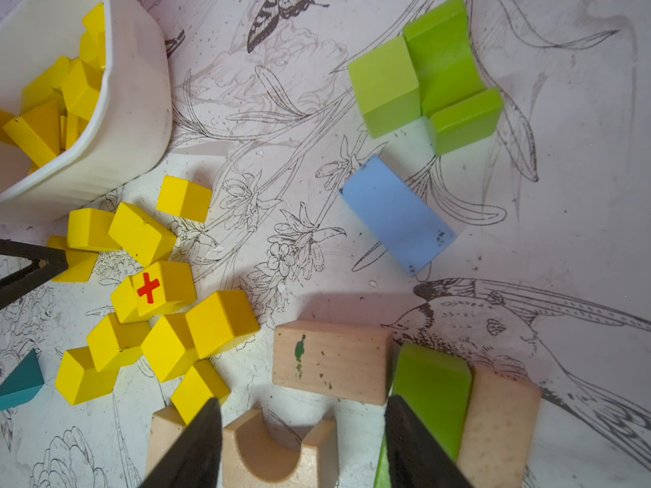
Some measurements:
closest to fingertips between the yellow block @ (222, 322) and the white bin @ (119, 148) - The yellow block
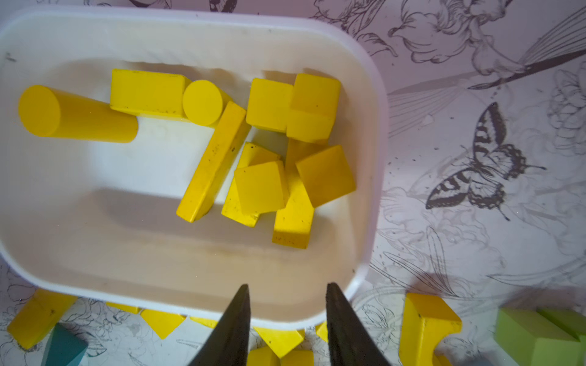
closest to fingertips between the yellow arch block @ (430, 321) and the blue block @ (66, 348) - The yellow arch block
